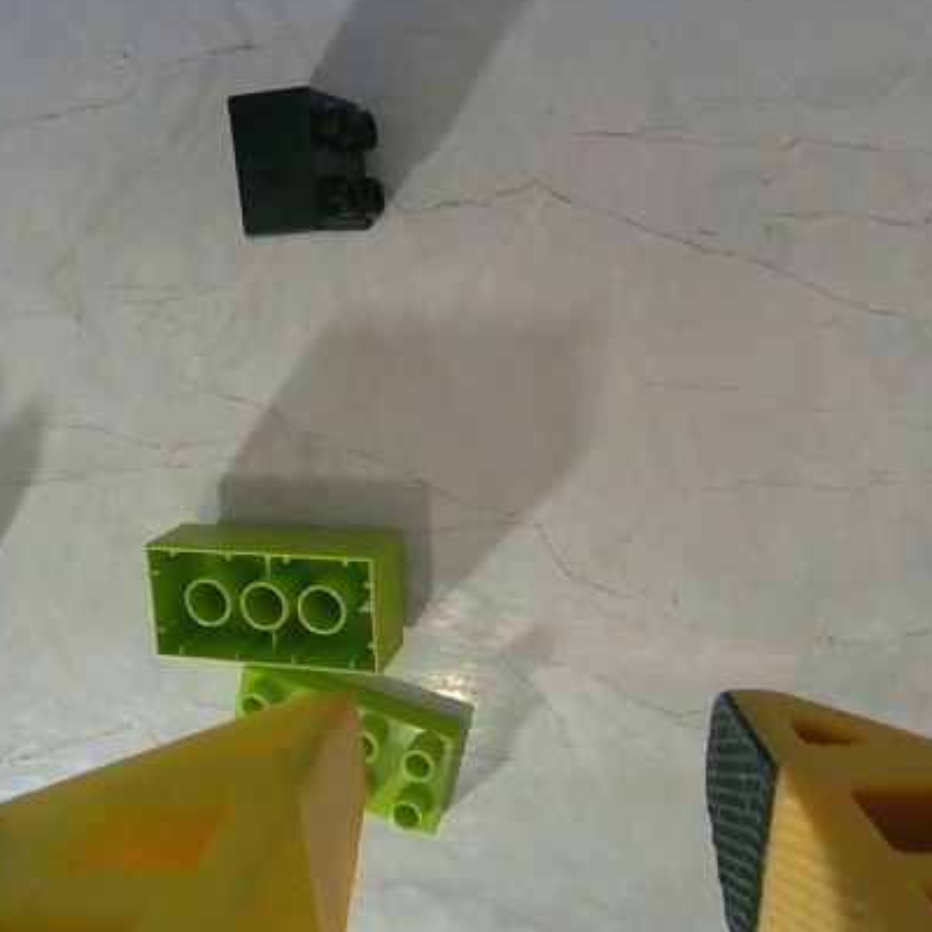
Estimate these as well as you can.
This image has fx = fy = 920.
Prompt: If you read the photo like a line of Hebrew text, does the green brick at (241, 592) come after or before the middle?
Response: after

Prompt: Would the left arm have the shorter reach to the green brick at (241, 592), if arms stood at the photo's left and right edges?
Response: yes

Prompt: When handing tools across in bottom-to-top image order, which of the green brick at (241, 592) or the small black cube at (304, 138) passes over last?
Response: the small black cube

